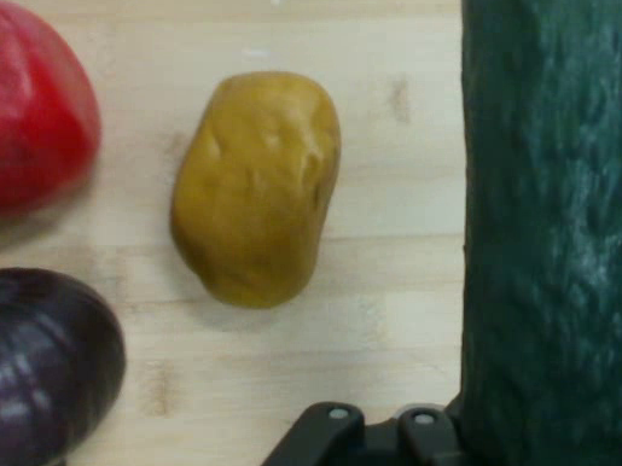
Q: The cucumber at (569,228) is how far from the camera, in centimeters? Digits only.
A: 10.6
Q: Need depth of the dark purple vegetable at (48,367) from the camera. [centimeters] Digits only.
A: 24.0
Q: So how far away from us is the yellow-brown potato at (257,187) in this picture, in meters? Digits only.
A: 0.267
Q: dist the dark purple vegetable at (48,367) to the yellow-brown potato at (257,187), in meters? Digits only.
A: 0.092
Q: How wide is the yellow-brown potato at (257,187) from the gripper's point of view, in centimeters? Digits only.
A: 5.8
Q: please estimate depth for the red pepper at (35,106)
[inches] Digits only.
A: 10.2
